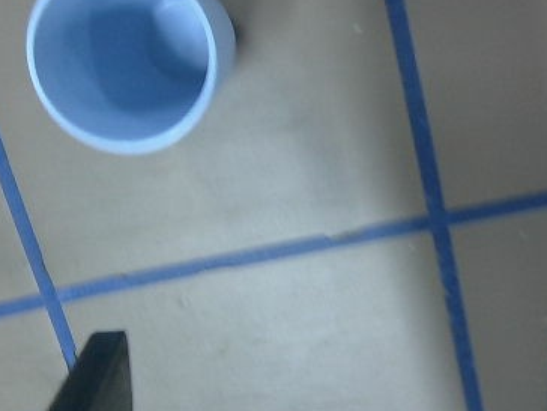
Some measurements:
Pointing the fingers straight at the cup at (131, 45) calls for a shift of 0.101 meters to the left and 0.059 meters up.
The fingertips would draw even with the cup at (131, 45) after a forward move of 0.231 meters.
